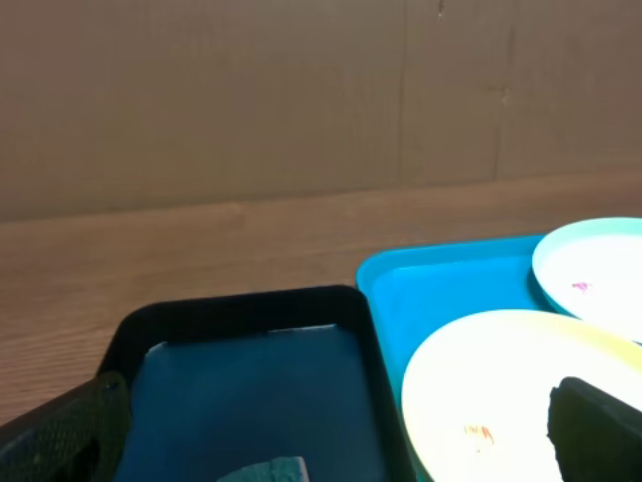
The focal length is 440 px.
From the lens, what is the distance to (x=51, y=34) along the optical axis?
516 millimetres

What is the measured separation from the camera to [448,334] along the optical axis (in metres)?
0.32

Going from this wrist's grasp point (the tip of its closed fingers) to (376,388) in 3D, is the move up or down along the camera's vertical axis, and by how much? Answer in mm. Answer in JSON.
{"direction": "down", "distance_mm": 67}

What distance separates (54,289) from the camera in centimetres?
45.0

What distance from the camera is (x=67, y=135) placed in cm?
57.0

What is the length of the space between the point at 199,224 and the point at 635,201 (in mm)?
564

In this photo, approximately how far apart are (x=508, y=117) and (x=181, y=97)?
0.44 m

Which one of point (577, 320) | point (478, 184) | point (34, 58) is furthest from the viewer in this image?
point (478, 184)

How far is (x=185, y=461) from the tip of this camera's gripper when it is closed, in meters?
0.22

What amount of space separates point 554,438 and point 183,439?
24.8 cm

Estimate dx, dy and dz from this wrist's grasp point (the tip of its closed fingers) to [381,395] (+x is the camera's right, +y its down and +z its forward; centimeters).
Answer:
(3.6, 6.7, 18.7)

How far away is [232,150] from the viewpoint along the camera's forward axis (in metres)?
0.59

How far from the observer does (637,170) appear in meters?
0.63

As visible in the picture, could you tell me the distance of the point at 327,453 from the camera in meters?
0.26

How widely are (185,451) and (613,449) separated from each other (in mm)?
260

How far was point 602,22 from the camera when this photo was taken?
0.55 m

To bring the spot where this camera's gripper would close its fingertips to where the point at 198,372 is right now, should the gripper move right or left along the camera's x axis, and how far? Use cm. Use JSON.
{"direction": "left", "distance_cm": 9.5}

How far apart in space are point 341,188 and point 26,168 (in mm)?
421

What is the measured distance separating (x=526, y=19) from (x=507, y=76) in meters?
0.07

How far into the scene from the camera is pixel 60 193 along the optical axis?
1.987 feet

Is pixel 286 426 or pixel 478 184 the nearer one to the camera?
pixel 286 426

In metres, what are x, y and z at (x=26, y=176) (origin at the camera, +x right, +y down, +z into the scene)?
(-0.391, -0.086, 0.591)

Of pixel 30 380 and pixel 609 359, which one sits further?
pixel 30 380

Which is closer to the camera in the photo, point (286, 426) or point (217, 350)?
point (286, 426)

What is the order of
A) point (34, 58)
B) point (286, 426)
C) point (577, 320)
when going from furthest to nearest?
1. point (34, 58)
2. point (577, 320)
3. point (286, 426)

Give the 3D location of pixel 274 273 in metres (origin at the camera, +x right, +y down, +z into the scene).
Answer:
(-0.047, 0.034, 0.448)

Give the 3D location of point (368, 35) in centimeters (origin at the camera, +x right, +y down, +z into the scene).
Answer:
(5.9, -25.5, 53.7)
